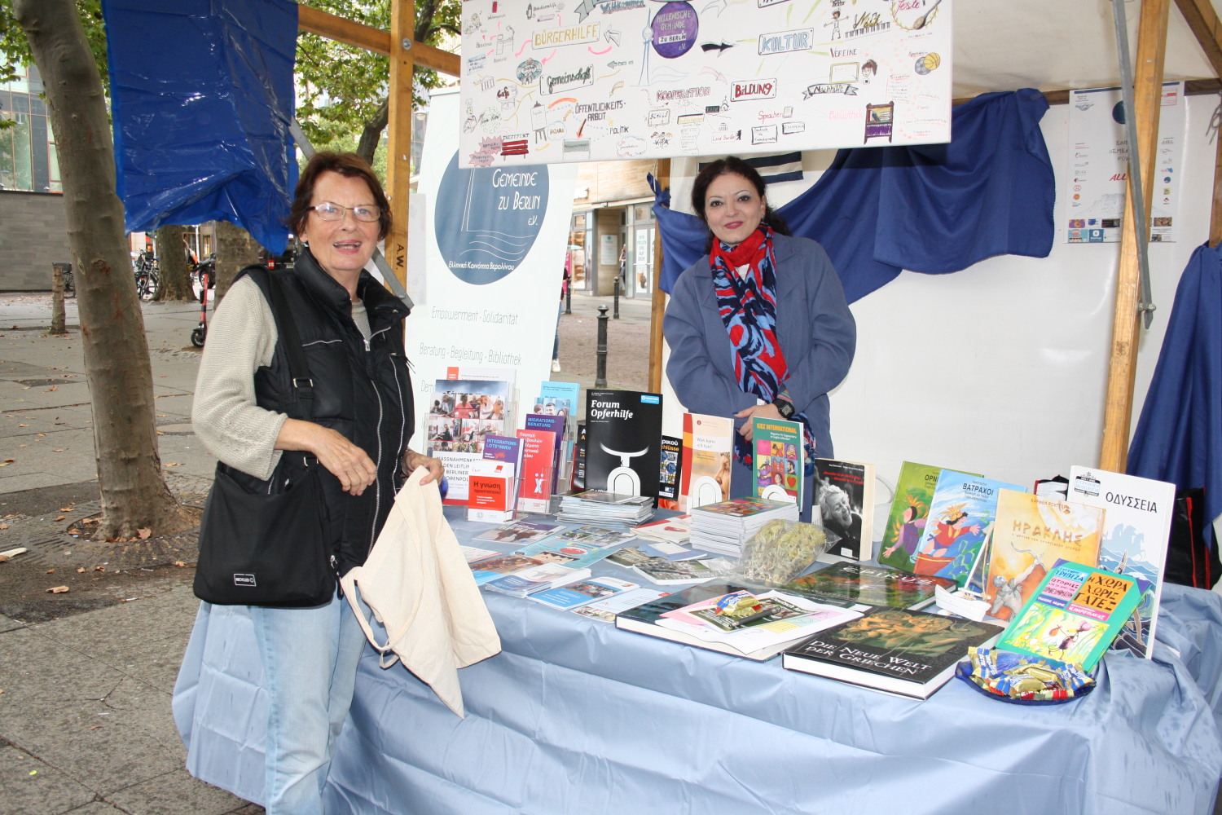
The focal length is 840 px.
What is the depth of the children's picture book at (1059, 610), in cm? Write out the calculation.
Opposite edges: (996, 645), (1136, 580)
True size ≈ 28.3 cm
Size in the image = √((1136 − 996)² + (645 − 580)²) = 154 px
Depth = focal length × true size / size in the image = 840 × 28.3 / 154 = 154.4 cm
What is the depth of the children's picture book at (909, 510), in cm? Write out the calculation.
Opposite edges: (921, 464), (893, 567)
True size ≈ 26.8 cm
Size in the image = √((921 − 893)² + (567 − 464)²) = 107 px
Depth = focal length × true size / size in the image = 840 × 26.8 / 107 = 210.4 cm
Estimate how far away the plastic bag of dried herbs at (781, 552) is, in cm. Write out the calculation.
Opposite edges: (749, 579), (810, 523)
True size ≈ 20.2 cm
Size in the image = √((810 − 749)² + (579 − 523)²) = 83 px
Depth = focal length × true size / size in the image = 840 × 20.2 / 83 = 204.4 cm
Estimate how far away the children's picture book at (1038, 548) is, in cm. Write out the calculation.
Opposite edges: (1024, 492), (1008, 620)
True size ≈ 26.9 cm
Size in the image = √((1024 − 1008)² + (620 − 492)²) = 129 px
Depth = focal length × true size / size in the image = 840 × 26.9 / 129 = 175.2 cm
